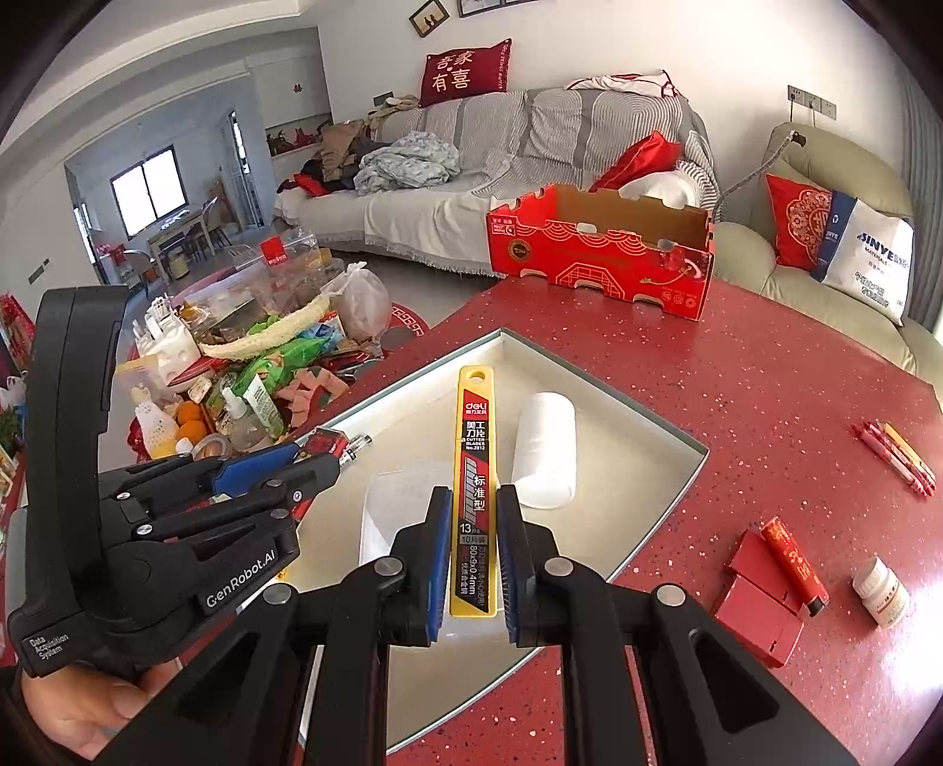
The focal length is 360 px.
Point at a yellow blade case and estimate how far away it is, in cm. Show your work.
Location: (474, 489)
Edge pixels: (453, 491), (495, 491)
Apparent span = 495 − 453 = 42 px
Actual span ≈ 1.4 cm
Distance = focal length × actual span ÷ apparent span = 360 × 1.4 ÷ 42 = 12.0 cm
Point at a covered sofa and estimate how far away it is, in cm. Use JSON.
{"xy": [501, 147], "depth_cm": 151.6}
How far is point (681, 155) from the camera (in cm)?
106.4
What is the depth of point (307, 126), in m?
3.18
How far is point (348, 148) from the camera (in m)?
1.92
